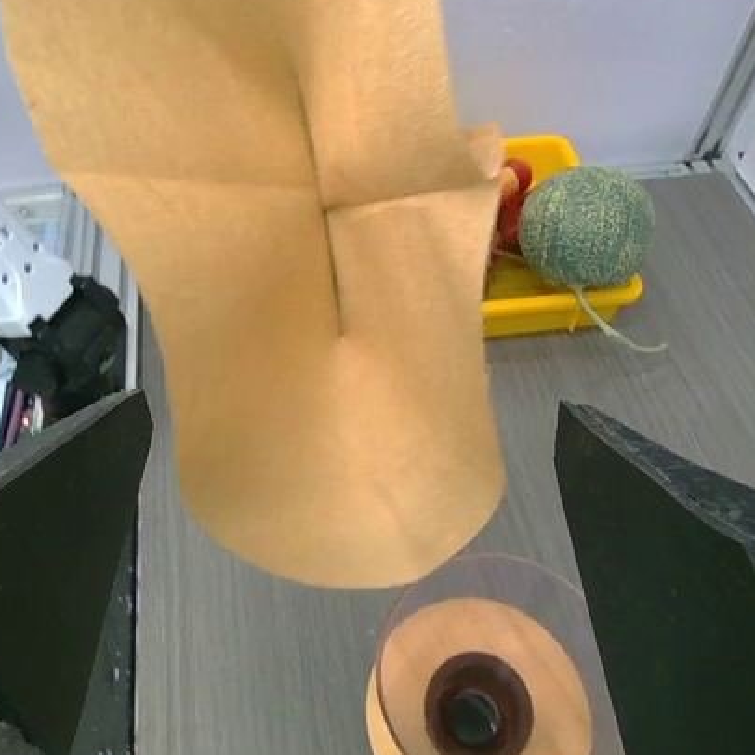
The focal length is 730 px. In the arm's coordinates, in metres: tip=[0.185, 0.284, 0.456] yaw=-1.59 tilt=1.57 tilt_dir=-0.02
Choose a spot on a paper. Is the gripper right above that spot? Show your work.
Paper: pixel (229, 49)
Going straight down, the gripper lands at: (348, 416)
Offset right in the image ≈ -0.019 m
Offset up in the image ≈ 0.017 m
Image right, in the arm's axes = (cos(yaw), sin(yaw)) = (cos(-1.59), sin(-1.59)) = (-0.019, -1.000)
Image up, in the arm's axes = (-sin(yaw), cos(yaw)) = (1.000, -0.019)
Move = offset right × image right + offset up × image up = -0.019 × (-0.019, -1.000) + 0.017 × (1.000, -0.019) = (0.017, 0.019) m
Goal = tip + move = (0.185, 0.284) + (0.017, 0.019) = (0.202, 0.303) m
Distance to move = √(0.017² + 0.019²) = 0.025 m
Lined up (within 0.02 m)? 0.025 ≥ 0.02, so no
